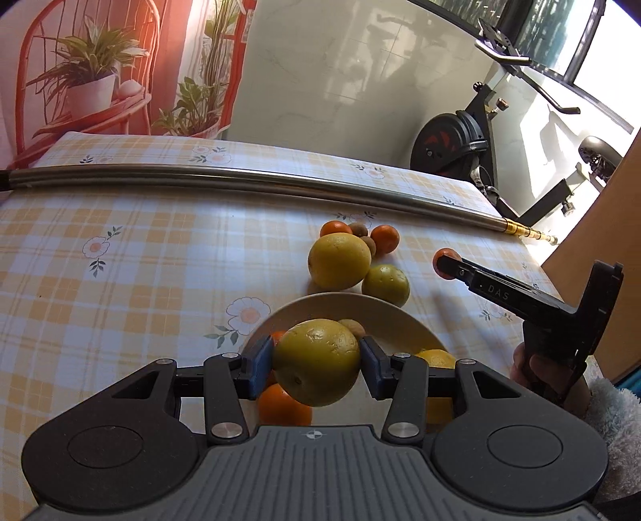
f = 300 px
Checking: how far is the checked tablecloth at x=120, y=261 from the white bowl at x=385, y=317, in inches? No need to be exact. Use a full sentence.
The checked tablecloth at x=120, y=261 and the white bowl at x=385, y=317 are 10 in apart.
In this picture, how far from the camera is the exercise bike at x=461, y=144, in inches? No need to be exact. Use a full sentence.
The distance from the camera to the exercise bike at x=461, y=144 is 44 in.
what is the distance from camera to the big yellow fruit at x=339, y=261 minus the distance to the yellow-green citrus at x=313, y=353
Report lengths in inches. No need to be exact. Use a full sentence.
The big yellow fruit at x=339, y=261 is more remote from the camera than the yellow-green citrus at x=313, y=353 by 6 in.
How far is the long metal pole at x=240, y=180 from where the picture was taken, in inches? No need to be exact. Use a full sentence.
In this image, the depth of the long metal pole at x=240, y=180 is roughly 14 in.
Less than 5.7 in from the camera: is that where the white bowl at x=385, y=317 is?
No.
